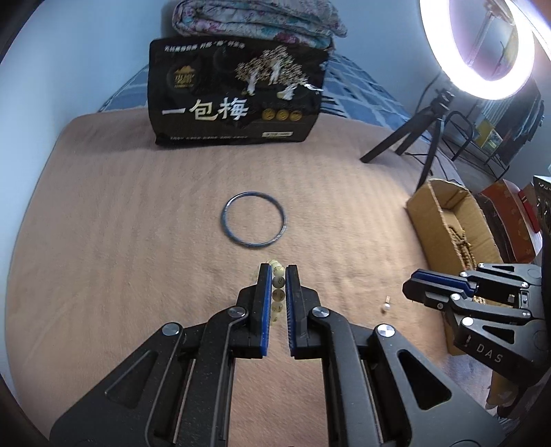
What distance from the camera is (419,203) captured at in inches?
10.27

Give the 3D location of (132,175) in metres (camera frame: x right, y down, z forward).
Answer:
(-0.185, -0.053, 0.223)

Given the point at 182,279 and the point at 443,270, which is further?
the point at 443,270

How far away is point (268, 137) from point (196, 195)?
5.46 inches

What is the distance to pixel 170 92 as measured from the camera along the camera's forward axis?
0.659 ft

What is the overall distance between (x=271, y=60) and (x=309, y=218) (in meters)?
0.205

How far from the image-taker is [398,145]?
41.8 cm

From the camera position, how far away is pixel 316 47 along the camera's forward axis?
0.690 feet

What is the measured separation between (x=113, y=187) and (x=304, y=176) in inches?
10.03

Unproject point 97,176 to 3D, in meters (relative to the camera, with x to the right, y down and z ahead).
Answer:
(-0.244, -0.055, 0.208)

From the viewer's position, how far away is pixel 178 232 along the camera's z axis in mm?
201

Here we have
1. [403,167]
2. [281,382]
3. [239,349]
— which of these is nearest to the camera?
[239,349]

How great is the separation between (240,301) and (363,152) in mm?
356

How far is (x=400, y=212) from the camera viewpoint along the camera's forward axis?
290 mm

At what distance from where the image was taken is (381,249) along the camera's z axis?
24.2 centimetres

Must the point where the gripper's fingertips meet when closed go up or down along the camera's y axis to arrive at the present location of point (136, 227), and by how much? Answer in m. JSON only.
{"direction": "up", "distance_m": 0.023}

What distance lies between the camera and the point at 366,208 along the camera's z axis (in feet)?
0.905

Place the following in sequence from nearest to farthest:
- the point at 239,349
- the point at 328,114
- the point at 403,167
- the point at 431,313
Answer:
the point at 239,349
the point at 431,313
the point at 403,167
the point at 328,114

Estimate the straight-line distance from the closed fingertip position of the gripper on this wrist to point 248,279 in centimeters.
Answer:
7.2

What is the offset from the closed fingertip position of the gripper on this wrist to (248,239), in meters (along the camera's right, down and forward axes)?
(-0.029, -0.012, 0.085)

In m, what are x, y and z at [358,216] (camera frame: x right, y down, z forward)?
(0.107, -0.001, 0.264)

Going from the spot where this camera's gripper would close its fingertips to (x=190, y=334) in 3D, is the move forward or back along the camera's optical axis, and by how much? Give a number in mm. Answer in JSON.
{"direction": "back", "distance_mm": 62}

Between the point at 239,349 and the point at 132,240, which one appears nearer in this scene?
the point at 239,349

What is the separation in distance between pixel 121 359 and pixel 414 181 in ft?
1.675

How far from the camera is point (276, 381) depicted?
0.143 meters

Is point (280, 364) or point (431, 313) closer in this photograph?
point (280, 364)

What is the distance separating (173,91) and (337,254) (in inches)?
10.76
